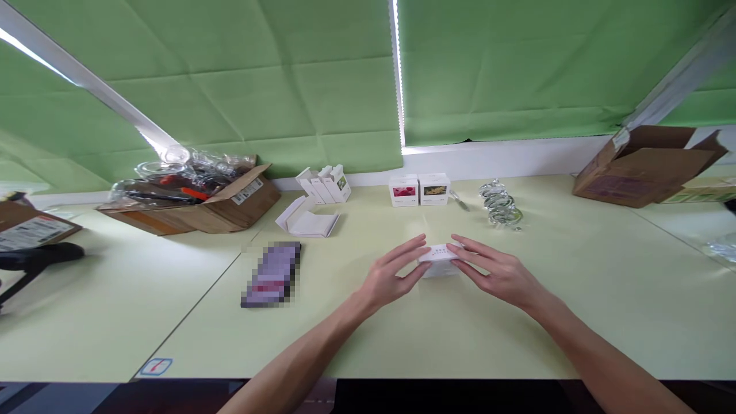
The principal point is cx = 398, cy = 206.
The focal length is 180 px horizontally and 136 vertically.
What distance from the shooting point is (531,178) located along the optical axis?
2.030 feet

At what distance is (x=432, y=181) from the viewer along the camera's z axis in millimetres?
486

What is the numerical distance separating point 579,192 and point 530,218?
0.21 meters

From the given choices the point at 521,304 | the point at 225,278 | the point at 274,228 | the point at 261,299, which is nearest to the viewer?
the point at 521,304

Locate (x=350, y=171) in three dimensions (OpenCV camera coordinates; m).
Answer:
(-0.153, -0.148, 0.583)

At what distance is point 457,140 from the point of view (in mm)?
622

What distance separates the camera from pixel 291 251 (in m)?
0.45

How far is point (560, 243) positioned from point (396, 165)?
0.50 metres

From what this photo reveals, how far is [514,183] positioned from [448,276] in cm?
48.0

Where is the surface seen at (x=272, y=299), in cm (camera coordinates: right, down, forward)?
(-24.5, 24.2, 35.7)

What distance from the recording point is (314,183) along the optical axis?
0.51 meters

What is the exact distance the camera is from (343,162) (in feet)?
1.85

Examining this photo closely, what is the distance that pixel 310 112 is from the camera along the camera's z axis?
48.1cm

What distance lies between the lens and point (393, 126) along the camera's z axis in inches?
19.50

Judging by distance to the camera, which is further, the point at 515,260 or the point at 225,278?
the point at 225,278

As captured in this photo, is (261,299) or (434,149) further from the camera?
(434,149)

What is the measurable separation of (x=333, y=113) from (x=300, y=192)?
1.187 ft

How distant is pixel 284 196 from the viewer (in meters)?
0.65

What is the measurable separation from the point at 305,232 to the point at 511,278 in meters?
0.46

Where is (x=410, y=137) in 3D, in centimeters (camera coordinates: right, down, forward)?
(4.1, -30.2, 60.4)

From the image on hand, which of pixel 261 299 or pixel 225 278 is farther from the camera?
pixel 225 278

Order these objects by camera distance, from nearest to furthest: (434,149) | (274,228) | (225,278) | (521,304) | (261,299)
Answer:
(521,304)
(261,299)
(225,278)
(274,228)
(434,149)

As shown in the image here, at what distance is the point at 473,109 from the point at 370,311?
0.71 meters
